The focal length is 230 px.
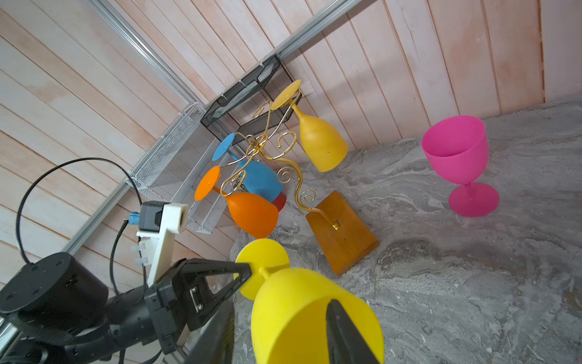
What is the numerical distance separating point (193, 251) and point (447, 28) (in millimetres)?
963

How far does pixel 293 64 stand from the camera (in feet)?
2.170

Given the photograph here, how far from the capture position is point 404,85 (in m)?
0.588

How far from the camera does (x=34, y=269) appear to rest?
0.205 m

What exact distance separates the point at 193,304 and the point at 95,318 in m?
0.100

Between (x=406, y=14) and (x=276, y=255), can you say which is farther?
(x=406, y=14)

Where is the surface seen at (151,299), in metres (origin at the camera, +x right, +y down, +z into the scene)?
(-0.140, 0.111, 0.218)

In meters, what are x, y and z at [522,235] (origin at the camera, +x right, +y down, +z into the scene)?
(0.369, 0.080, 0.379)

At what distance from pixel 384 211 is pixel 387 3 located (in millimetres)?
425

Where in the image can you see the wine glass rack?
(342, 237)

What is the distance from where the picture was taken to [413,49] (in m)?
0.526

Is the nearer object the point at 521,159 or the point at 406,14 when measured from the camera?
the point at 521,159

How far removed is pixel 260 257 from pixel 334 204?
398 mm

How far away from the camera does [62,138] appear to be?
62.5 cm

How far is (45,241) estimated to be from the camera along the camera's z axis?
0.581m

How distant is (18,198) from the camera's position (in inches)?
21.81

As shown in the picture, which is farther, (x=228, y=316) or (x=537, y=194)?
(x=537, y=194)

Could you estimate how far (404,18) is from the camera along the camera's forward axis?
0.492 meters
